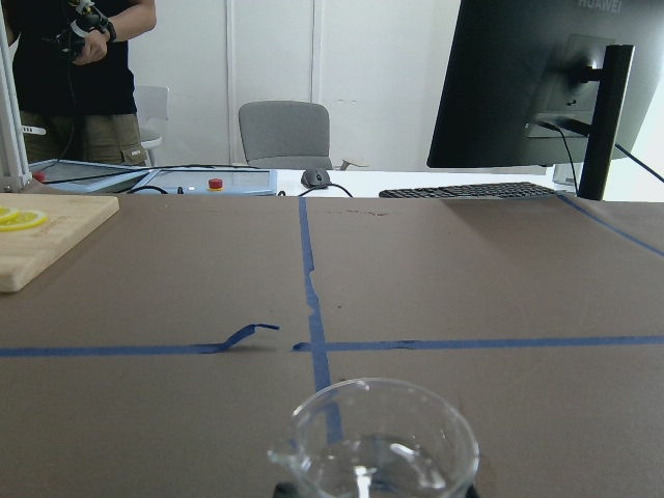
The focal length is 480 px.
Depth-wise, the spot at pixel (312, 110) or the spot at pixel (336, 206): which comes first? Reply in plain English.
Answer: Going with the spot at pixel (336, 206).
What's the distance to the spot at pixel (36, 430) from the camera position? I need it in metres. Reply in plain English.
Answer: Approximately 0.248 metres.
If I'm looking through this camera, how far away is the spot at pixel (301, 379)? I need it in metres. Reply in plain English.
Answer: That's 0.298 metres.
Estimate depth: the spot at pixel (387, 393). I need it in metres. Reply in plain English.
Answer: Estimated at 0.261 metres.
